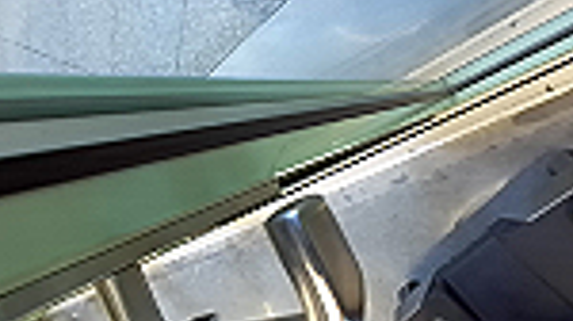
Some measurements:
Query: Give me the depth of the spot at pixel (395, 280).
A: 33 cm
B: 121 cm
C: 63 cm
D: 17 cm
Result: B: 121 cm
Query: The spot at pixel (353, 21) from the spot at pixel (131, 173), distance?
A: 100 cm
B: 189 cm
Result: A: 100 cm
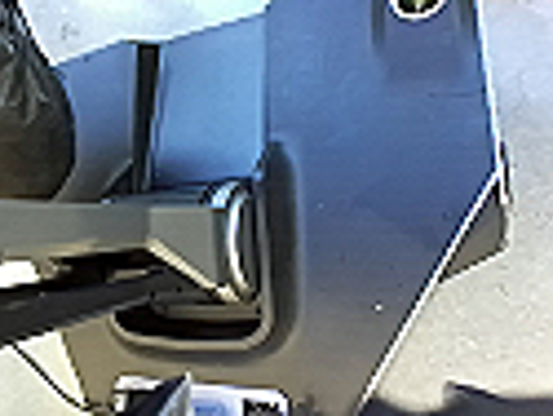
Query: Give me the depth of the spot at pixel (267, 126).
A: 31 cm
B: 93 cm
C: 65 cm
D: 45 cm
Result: D: 45 cm
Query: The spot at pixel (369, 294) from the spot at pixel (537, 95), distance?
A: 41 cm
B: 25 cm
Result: A: 41 cm
